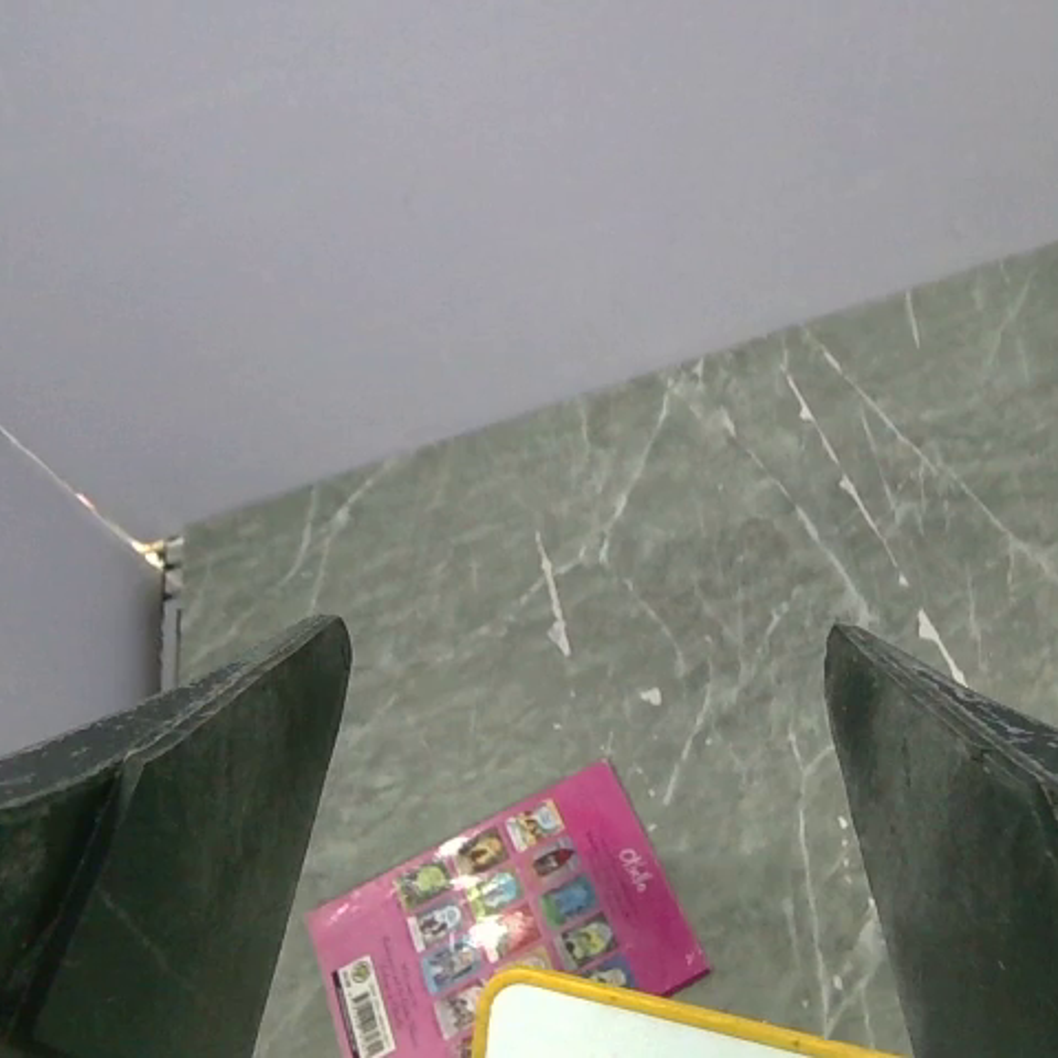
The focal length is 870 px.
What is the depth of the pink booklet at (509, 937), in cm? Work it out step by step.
Physical span ~ 19.6 cm
Edges: (336, 1021), (657, 866)
Apparent span = sqrt((657 - 336)**2 + (1021 - 866)**2) = 356 px
Depth = focal length * physical span / apparent span = 870 * 19.6 / 356 = 47.9 cm
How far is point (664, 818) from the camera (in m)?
0.506
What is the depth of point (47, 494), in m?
0.612
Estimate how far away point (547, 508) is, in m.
0.649
